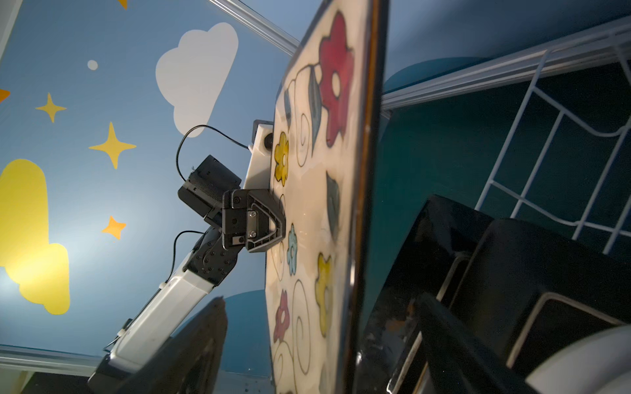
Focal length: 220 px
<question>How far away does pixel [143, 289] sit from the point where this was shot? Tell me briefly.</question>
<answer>Pixel [143, 289] lies at roughly 0.665 m from the camera.</answer>
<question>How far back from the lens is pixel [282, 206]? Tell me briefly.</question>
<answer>From where the picture was taken, pixel [282, 206] is about 0.212 m away.</answer>
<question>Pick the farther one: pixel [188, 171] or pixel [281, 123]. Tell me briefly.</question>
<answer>Of pixel [188, 171] and pixel [281, 123], the camera is farther from pixel [188, 171].</answer>
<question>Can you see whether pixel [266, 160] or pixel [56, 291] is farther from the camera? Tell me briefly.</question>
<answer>In this photo, of pixel [266, 160] and pixel [56, 291], the more distant one is pixel [56, 291].</answer>
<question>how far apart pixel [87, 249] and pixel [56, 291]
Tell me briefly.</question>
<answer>A string stretched from pixel [87, 249] to pixel [56, 291] would measure 0.133 m.</answer>
